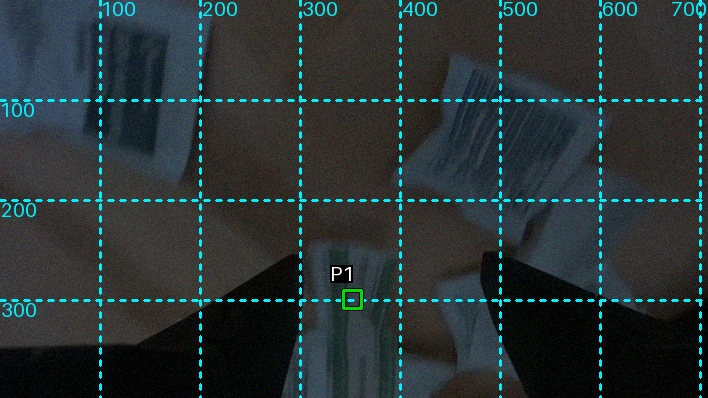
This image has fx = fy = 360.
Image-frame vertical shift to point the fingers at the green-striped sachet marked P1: down
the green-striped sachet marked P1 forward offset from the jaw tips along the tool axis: 1.8 cm
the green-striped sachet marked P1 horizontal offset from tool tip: left: 1.2 cm
